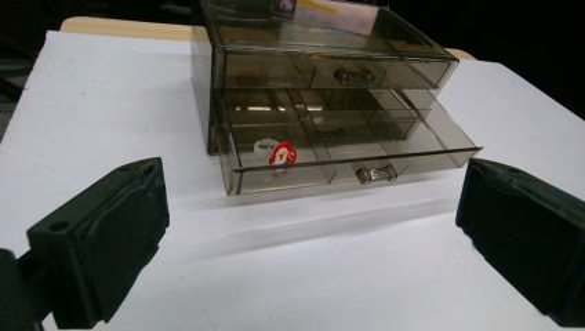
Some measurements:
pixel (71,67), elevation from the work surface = 0 millimeters
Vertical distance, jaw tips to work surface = 123 millimeters
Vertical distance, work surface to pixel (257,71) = 86 millimeters
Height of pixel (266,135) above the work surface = 17 millimeters
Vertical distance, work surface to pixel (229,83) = 76 millimeters
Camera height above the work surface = 201 millimeters
